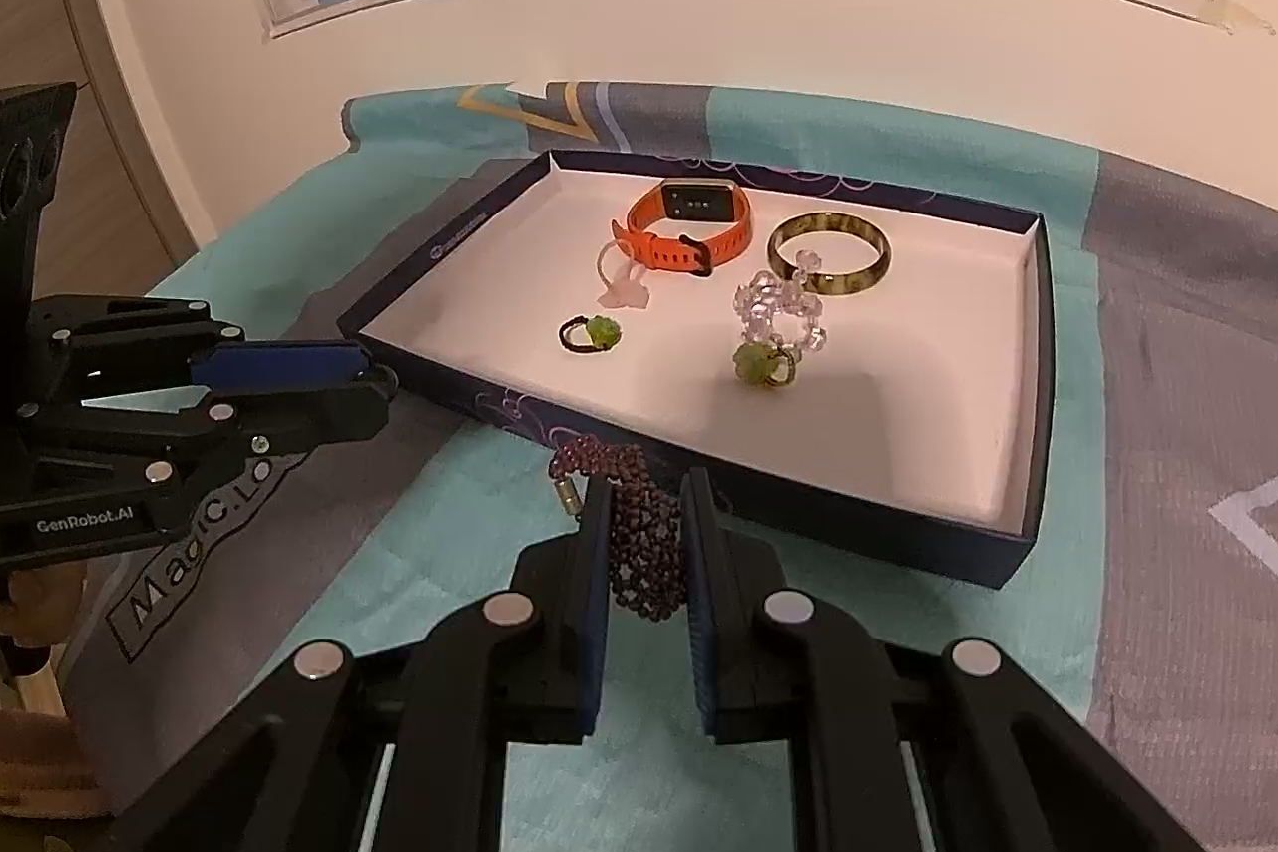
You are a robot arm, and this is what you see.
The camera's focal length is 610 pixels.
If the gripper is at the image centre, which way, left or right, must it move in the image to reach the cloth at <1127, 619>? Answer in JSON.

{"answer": "right"}

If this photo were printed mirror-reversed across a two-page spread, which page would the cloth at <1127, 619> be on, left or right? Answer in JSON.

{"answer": "left"}

